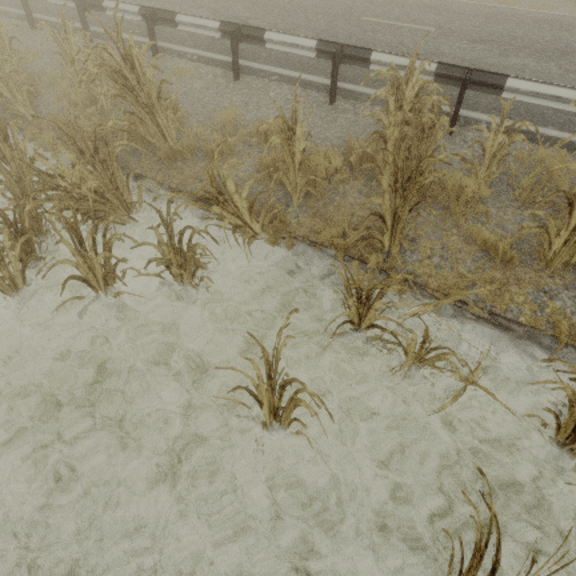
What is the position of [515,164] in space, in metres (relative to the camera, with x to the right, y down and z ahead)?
(3.16, -1.74, 5.83)

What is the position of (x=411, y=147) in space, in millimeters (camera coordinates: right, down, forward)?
(1406, -1626, 4742)

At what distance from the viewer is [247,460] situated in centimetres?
397

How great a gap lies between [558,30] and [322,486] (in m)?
10.9

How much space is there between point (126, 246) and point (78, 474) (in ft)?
9.43

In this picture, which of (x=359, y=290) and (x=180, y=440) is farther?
(x=180, y=440)

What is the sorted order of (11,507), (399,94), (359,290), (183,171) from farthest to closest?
(183,171), (399,94), (11,507), (359,290)

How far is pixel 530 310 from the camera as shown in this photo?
430 cm

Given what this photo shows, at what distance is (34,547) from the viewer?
11.6 ft

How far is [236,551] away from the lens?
354cm

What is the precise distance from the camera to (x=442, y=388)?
14.5 feet

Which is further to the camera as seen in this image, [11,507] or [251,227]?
[251,227]

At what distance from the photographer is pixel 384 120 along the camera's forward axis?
453 cm

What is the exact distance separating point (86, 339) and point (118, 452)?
139 cm

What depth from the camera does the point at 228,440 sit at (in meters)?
4.09

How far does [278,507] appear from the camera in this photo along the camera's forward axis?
374cm

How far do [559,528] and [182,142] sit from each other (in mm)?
6057

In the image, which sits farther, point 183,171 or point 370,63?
point 370,63

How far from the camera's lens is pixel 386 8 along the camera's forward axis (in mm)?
10220

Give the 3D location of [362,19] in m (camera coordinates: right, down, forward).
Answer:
(1.76, -6.42, 9.51)

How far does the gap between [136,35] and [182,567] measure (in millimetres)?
9824

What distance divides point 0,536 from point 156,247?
262 cm

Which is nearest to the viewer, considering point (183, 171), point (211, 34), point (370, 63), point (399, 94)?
point (399, 94)
